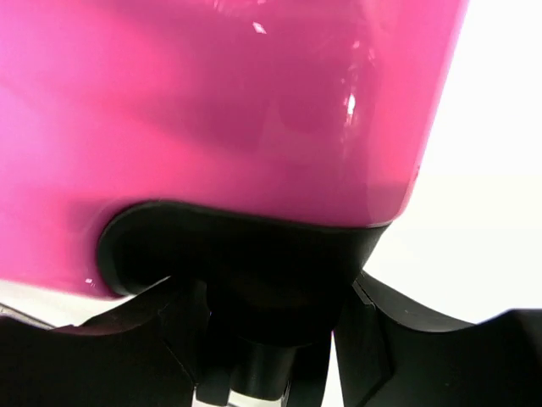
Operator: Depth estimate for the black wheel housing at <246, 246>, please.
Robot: 4.0 in
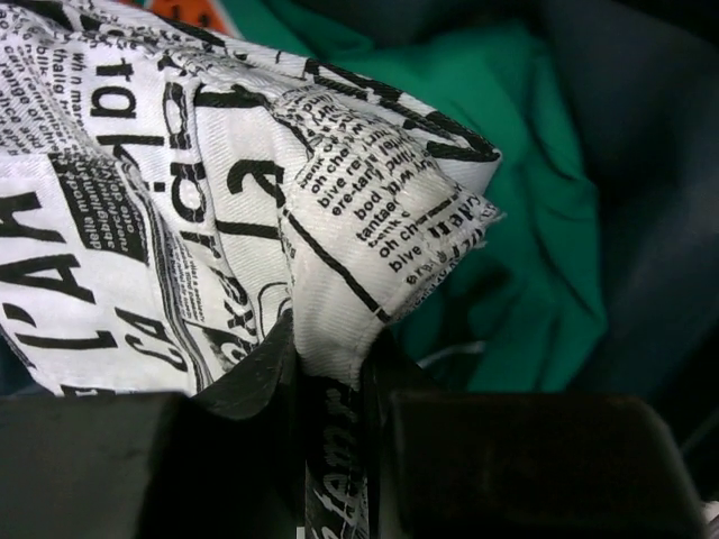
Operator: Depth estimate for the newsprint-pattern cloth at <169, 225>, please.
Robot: 6.4 in
